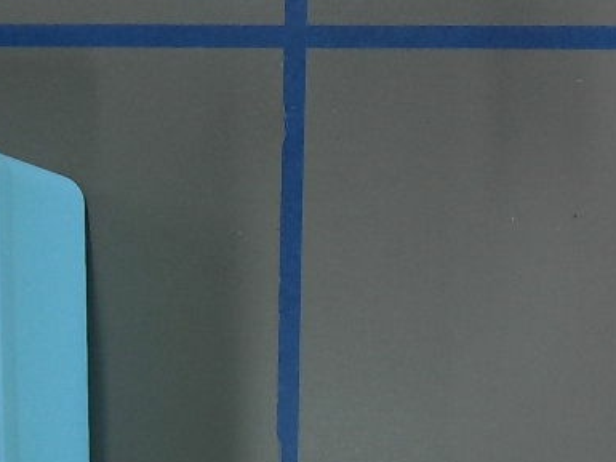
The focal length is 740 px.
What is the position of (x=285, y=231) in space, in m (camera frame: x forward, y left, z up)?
(0.342, 0.010, 0.000)

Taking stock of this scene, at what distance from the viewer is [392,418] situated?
34.1cm

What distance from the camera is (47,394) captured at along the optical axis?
285 millimetres

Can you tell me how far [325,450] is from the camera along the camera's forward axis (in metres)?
0.34

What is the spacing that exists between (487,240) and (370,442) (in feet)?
0.35

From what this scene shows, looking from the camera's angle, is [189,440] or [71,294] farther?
[189,440]

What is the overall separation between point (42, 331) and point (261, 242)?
0.10 m

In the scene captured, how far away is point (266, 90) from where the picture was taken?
34.1cm

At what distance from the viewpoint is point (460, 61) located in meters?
0.34

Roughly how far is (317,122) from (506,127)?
86 millimetres

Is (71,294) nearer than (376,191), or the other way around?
(71,294)

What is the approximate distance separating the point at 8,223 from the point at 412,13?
7.74 inches

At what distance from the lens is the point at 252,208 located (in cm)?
34.2

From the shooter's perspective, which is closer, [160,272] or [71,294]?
[71,294]

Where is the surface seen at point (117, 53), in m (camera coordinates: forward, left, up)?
(0.344, 0.088, 0.082)

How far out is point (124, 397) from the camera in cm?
34.7

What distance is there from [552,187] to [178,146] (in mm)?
172

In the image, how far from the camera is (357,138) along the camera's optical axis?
13.36 inches

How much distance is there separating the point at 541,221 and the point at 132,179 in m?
0.19

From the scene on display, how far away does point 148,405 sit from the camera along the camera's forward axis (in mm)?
346

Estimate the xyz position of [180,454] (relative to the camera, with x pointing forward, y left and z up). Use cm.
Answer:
(34.6, 6.0, -10.6)
